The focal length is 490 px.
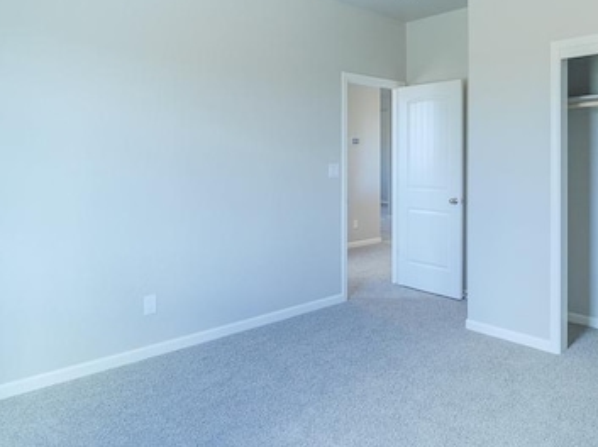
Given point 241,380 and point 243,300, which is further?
point 243,300

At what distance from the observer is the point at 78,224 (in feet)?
10.7

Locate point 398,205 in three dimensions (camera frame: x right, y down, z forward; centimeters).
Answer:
(107, -20, 505)

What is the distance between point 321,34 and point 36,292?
2.91 m

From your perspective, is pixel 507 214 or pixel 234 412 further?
pixel 507 214

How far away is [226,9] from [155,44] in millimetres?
658

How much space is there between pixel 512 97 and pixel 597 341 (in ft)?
6.21

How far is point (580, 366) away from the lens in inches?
121

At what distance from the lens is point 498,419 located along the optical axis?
2.56 metres

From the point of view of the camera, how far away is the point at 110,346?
3490 millimetres

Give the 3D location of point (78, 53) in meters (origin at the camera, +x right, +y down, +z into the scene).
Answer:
(-1.33, -1.07, 3.14)

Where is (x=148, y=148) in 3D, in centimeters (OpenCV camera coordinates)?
(-100, -53, 347)

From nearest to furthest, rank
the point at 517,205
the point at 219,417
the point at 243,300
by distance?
the point at 219,417, the point at 517,205, the point at 243,300

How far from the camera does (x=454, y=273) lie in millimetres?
4608

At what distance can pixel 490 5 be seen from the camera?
3334mm

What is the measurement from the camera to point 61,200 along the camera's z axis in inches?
126

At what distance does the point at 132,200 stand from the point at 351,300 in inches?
88.2

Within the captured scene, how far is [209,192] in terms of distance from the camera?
3.78m

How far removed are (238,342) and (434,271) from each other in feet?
6.78

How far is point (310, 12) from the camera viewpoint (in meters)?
4.17

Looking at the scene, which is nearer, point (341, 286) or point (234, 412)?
point (234, 412)

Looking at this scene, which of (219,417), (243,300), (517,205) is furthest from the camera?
(243,300)

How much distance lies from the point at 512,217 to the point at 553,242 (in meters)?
0.34
